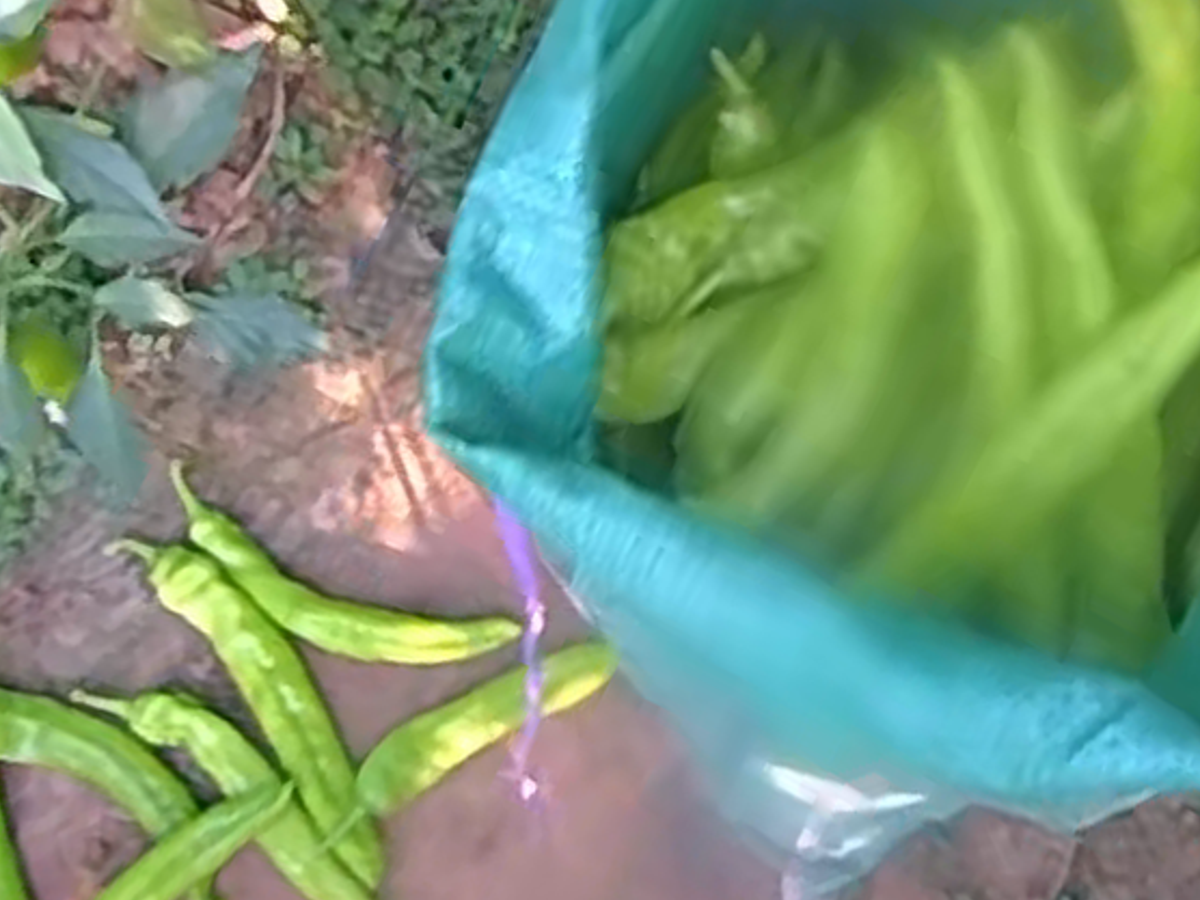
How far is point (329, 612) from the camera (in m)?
0.967
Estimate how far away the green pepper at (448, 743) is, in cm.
94.0
